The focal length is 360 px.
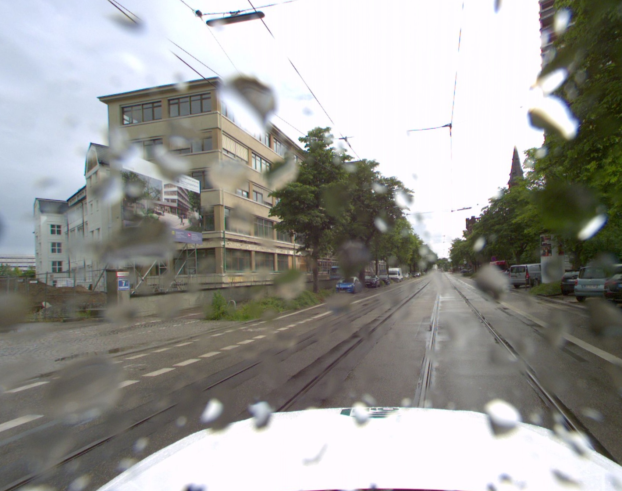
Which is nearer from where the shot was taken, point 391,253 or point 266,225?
point 266,225

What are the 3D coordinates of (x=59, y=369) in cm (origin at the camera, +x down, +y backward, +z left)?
(241, -760, 480)

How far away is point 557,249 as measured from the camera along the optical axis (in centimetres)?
2296

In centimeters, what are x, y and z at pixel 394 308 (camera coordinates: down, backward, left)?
(268, -1480, -361)

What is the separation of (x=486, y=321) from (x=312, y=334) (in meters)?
5.18

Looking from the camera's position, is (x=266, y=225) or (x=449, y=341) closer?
(x=449, y=341)

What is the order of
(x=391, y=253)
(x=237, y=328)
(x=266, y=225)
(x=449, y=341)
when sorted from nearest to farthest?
(x=449, y=341)
(x=237, y=328)
(x=266, y=225)
(x=391, y=253)

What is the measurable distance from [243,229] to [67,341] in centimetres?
3096

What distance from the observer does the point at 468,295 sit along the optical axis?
2026 cm

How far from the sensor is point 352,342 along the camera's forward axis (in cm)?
775

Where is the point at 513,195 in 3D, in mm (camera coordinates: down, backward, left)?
(-5517, -36698, -22212)

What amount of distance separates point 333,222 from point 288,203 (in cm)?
346

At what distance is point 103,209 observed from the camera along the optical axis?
5230cm

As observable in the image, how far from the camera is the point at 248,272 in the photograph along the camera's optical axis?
41.5m

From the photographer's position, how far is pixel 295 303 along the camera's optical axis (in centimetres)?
1848

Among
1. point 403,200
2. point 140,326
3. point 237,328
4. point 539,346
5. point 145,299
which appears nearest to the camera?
point 539,346

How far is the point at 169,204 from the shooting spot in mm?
18807

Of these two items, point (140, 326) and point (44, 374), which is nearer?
point (44, 374)

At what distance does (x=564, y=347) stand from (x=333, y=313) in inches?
370

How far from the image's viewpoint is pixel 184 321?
14550mm

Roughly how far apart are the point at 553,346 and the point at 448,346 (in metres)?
1.99

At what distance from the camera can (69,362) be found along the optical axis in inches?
334

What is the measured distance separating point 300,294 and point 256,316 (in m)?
4.73
